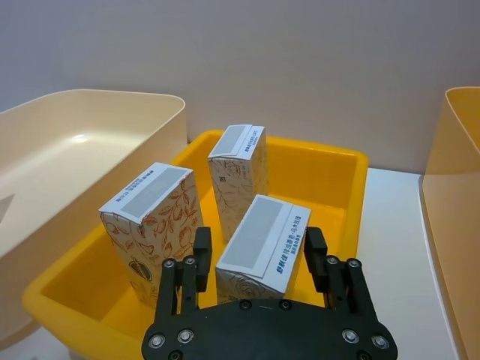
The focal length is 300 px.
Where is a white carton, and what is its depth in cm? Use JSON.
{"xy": [257, 266], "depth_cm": 14.0}
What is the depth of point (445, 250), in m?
0.242
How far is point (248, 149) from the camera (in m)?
0.233
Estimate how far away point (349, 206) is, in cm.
22.5
